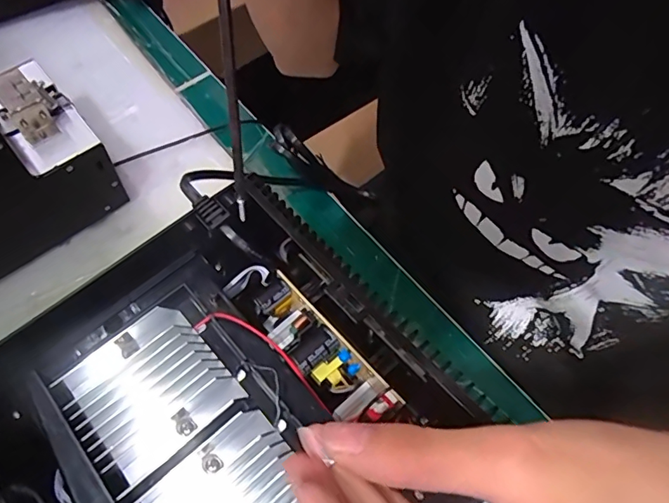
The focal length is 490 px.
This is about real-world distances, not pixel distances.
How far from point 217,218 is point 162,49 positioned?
352 mm

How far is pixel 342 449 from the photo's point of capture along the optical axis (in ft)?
0.523

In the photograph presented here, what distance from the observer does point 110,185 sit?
381mm

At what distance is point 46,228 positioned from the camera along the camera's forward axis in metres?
0.364

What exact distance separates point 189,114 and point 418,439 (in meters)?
0.397

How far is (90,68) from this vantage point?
0.484m

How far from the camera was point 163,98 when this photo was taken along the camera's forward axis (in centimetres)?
47.9

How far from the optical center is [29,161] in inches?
13.15

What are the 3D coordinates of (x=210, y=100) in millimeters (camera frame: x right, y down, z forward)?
(-127, -153, 483)

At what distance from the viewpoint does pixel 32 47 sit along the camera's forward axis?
0.493 metres

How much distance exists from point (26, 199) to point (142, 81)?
8.35 inches

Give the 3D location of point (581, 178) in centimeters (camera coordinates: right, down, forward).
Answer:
(12.8, -3.9, 28.2)

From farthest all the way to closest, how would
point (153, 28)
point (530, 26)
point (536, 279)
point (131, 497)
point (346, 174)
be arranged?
point (346, 174), point (153, 28), point (536, 279), point (530, 26), point (131, 497)

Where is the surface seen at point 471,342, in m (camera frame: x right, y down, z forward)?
(0.100, 0.068, 0.386)

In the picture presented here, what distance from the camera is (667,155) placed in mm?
240

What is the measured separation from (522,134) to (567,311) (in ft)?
0.404

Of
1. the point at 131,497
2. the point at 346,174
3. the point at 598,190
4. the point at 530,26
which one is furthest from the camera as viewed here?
the point at 346,174

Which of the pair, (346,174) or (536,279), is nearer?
(536,279)

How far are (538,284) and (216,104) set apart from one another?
330 mm

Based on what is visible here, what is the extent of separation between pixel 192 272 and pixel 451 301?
0.210 m

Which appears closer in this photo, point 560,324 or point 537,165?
point 537,165

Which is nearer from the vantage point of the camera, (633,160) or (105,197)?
(633,160)

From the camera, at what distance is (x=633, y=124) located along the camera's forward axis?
244mm
